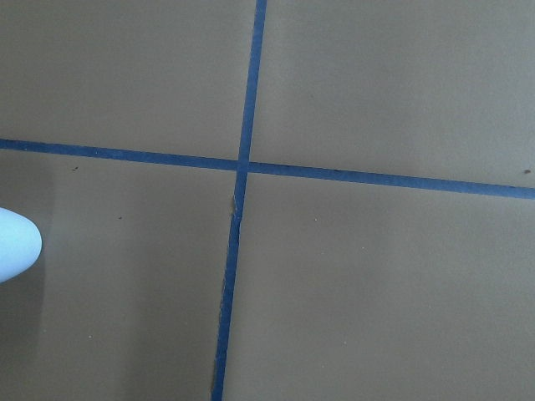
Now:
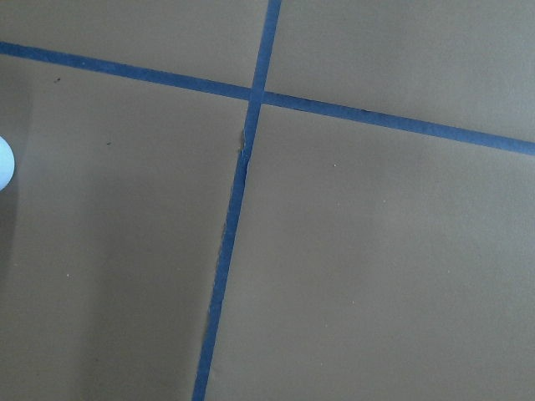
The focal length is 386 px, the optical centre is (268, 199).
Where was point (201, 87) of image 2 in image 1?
[195, 163]
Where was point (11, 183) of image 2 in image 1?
[39, 259]
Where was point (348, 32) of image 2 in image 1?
[315, 106]
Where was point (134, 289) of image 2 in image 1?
[148, 345]
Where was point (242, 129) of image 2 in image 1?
[233, 195]
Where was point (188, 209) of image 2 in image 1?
[191, 269]
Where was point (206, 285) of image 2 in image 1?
[211, 336]
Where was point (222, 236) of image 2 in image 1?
[222, 290]
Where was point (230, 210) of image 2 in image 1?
[227, 267]
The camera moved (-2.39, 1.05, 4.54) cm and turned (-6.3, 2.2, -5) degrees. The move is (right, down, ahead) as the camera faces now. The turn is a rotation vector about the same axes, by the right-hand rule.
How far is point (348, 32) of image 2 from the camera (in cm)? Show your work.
Match in image 1: (315, 106)
Lens distortion: small
With the camera's turn undone = (315, 106) rotated by (6.3, -2.2, 5) degrees = (311, 64)
Parallax in x = 311 - 348 = -37 px
Pixels from centre = 311 - 268 = 43 px
Depth = (focal length * move right - pixels from centre * move ahead) / parallax = (386 * (-2.39) - 43 * 4.54) / (-37) = (-922.54 - 195.22) / (-37) = -1117.76 / (-37) = 30.2 cm
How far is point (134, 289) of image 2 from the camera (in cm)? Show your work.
Match in image 1: (148, 345)
Lens distortion: small
With the camera's turn undone = (148, 345) rotated by (6.3, -2.2, 5) degrees = (126, 289)
Parallax in x = 126 - 134 = -8 px, too small to triangulate
Depth: about 31.3 cm
